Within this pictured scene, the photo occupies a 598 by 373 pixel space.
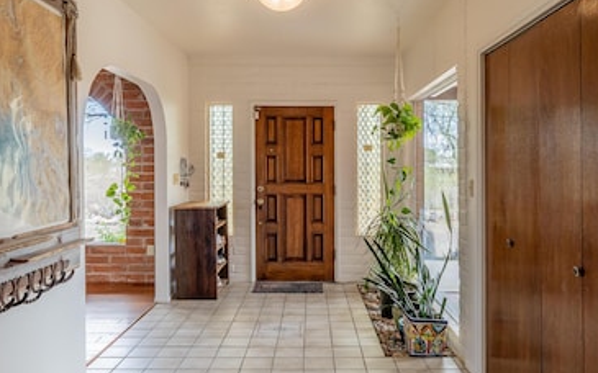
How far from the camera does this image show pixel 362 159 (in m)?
7.10

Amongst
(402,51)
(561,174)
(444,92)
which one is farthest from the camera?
(402,51)

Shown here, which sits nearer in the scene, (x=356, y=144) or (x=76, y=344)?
(x=76, y=344)

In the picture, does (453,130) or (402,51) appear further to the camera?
(402,51)

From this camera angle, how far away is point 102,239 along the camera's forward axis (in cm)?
705

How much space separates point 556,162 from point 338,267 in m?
4.63

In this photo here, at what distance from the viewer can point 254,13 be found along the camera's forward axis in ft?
16.4

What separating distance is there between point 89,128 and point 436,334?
15.0 ft

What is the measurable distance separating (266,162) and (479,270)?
379 centimetres

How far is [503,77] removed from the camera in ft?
10.9

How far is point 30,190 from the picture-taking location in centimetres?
284

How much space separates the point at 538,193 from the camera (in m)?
2.80

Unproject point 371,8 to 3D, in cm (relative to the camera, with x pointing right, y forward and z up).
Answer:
(55, 484, 135)

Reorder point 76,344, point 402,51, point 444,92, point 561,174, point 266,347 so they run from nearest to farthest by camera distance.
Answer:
point 561,174, point 76,344, point 266,347, point 444,92, point 402,51

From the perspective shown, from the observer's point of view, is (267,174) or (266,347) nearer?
(266,347)

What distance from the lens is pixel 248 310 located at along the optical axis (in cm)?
564

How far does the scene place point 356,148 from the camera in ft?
23.2

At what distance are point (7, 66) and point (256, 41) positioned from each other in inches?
144

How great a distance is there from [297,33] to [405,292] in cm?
259

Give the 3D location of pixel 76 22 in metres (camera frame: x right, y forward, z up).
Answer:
(-1.26, 3.53, 0.93)

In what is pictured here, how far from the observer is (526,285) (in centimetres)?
294

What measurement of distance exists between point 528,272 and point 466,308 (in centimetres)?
116

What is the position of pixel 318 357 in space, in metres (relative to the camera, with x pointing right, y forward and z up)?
(0.14, 4.15, -1.19)
